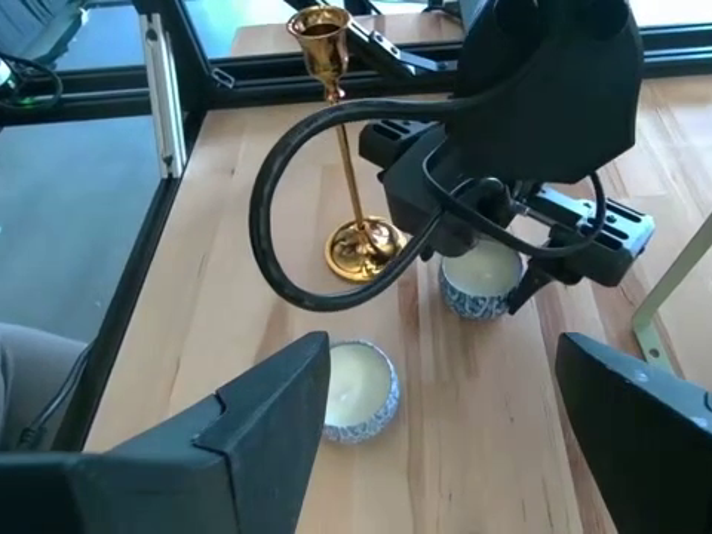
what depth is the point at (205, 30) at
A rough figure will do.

53 centimetres

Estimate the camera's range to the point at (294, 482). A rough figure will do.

8 centimetres

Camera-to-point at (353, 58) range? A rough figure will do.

53 centimetres

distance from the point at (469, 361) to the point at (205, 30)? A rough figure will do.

44 centimetres

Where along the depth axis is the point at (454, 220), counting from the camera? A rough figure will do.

21 centimetres

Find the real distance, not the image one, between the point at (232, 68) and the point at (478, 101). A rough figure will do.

47 centimetres

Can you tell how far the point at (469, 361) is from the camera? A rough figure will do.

33 centimetres

